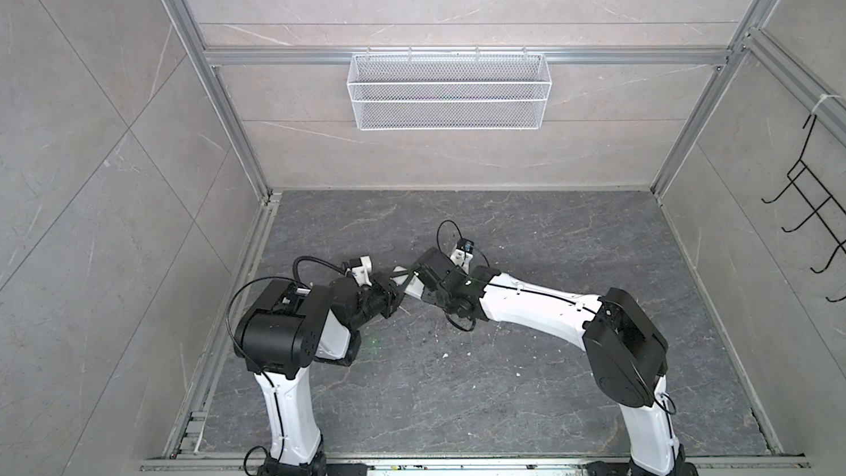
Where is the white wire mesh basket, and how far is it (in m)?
(500, 95), 0.902 m
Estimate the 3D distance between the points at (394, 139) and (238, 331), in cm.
72.0
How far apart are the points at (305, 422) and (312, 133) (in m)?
0.741
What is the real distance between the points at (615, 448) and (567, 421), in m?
0.096
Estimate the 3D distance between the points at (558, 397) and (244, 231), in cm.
93.7
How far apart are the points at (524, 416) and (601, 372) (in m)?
0.367
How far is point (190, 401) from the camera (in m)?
0.900
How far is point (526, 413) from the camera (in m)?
0.838
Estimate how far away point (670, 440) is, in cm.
61.7
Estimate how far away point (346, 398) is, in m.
0.854
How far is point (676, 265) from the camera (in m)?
1.071
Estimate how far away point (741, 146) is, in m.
0.954
